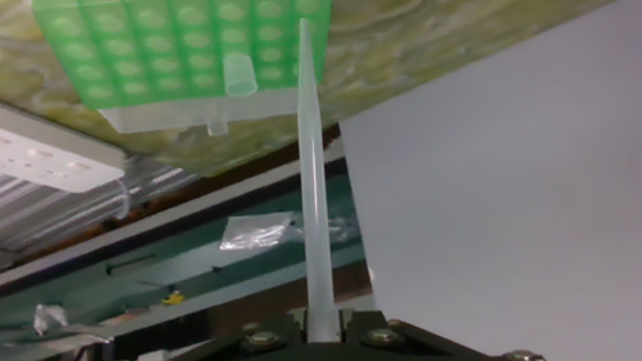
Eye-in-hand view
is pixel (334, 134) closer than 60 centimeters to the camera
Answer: No
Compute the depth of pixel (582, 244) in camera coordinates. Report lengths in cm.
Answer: 67.8
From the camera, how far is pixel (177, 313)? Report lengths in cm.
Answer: 190.0
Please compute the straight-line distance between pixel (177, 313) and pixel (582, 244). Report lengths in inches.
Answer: 57.2
